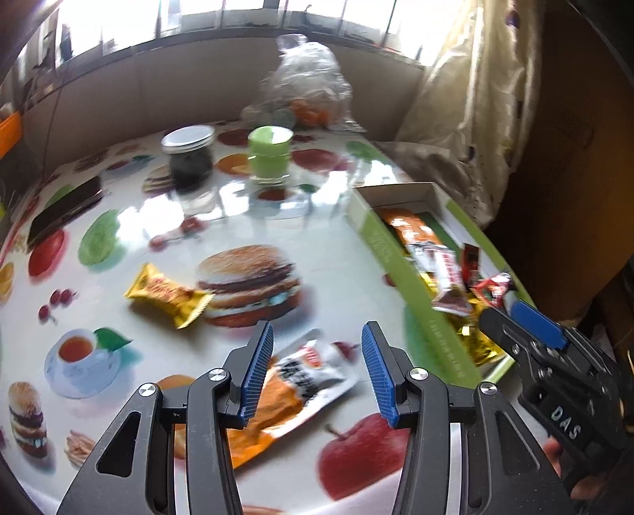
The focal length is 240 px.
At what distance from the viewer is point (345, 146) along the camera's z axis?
41.3 centimetres

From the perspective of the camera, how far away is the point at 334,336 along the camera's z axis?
19.1 cm

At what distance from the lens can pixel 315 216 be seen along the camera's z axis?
27.6cm

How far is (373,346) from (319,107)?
17.58 inches

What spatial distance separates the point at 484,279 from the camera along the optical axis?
257 mm

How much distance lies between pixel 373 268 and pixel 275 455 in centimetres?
19.0

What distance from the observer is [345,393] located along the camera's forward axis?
0.164m

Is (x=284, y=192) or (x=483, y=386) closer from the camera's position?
(x=483, y=386)

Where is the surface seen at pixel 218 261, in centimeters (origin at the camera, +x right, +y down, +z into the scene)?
(-9.1, -0.5, 21.7)

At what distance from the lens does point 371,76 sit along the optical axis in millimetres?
498

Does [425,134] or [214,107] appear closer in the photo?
[214,107]

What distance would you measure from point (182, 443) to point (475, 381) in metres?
0.224

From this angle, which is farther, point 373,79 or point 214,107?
point 373,79

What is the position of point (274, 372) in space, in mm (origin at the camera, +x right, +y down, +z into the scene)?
(-29, 75, 160)

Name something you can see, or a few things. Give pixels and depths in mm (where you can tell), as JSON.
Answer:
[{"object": "green jar", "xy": [270, 153], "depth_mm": 268}, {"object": "green box", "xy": [412, 285], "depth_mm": 205}, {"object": "yellow candy wrapper", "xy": [169, 295], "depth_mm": 165}, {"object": "dark jar", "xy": [190, 157], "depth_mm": 262}, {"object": "black phone", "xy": [65, 212]}, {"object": "clear plastic bag", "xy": [307, 88]}]

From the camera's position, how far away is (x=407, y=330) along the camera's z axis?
204mm

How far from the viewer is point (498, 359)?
17.6 centimetres

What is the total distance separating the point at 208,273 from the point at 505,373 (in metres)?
0.320
